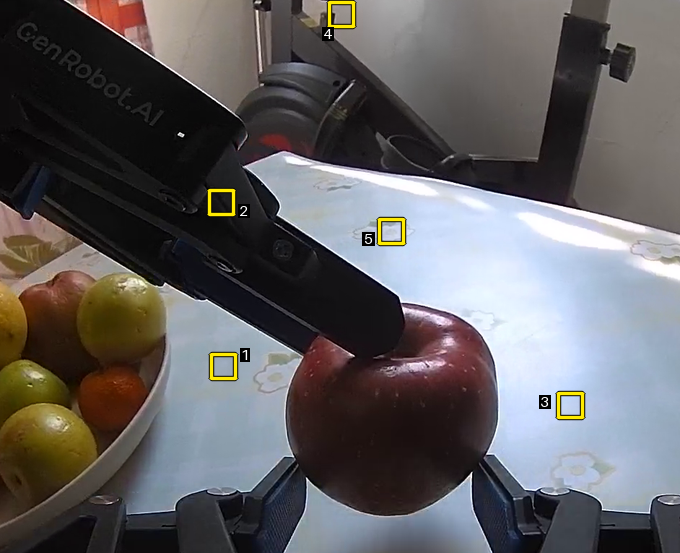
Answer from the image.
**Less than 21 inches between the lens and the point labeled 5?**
Yes.

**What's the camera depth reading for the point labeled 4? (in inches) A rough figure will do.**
48 inches.

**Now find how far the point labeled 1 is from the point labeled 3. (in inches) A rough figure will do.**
7 inches.

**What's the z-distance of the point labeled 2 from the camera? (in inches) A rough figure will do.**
3 inches.

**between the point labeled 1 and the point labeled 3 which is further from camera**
The point labeled 1.

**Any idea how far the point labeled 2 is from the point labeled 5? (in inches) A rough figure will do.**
12 inches.

